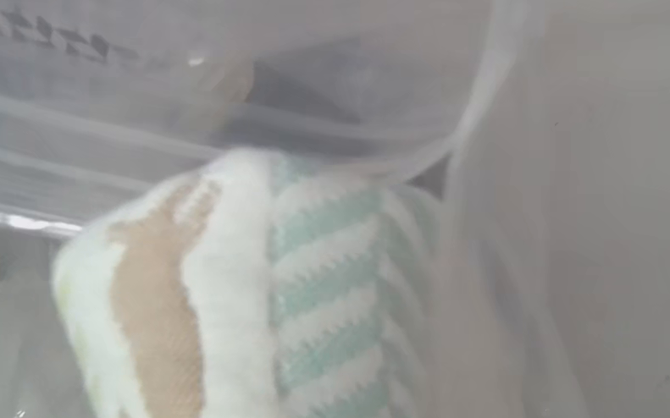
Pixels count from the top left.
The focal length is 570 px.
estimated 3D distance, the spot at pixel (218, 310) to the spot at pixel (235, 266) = 0.6 centimeters
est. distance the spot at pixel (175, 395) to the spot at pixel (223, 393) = 0.6 centimeters
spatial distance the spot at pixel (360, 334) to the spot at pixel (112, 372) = 3.3 centimeters
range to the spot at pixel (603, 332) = 27.5 centimeters
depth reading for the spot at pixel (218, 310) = 6.8 centimeters
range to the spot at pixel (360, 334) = 6.8 centimeters
